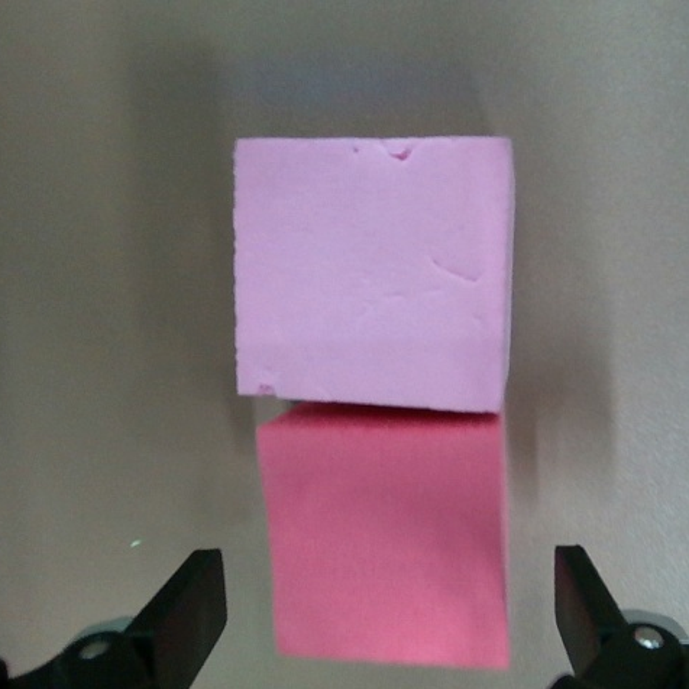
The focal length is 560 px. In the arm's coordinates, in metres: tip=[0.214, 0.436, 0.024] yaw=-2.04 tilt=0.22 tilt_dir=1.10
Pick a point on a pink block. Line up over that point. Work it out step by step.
Pink block: pixel (374, 245)
Spot straight below the gripper: (390, 553)
Gap right in the picture ~ 0.007 m (as if seen from straight overhead; perspective puts the point's pixel left of the landing spot)
Gap up in the picture ~ 0.086 m
Picture right, in the arm's axes = (cos(yaw), sin(yaw)) = (cos(-2.04), sin(-2.04)) = (-0.452, -0.892)
Picture up, in the arm's axes = (-sin(yaw), cos(yaw)) = (0.892, -0.452)
Move = gap right * picture right + gap up * picture up = 0.007 * (-0.452, -0.892) + 0.086 * (0.892, -0.452) = (0.074, -0.045) m
Target = tip + move = (0.214, 0.436) + (0.074, -0.045) = (0.288, 0.391) m
Length of the move = sqrt(0.074**2 + (-0.045)**2) = 0.087 m
Lined up before the move (within 0.02 m)? 0.087 >= 0.02, so no
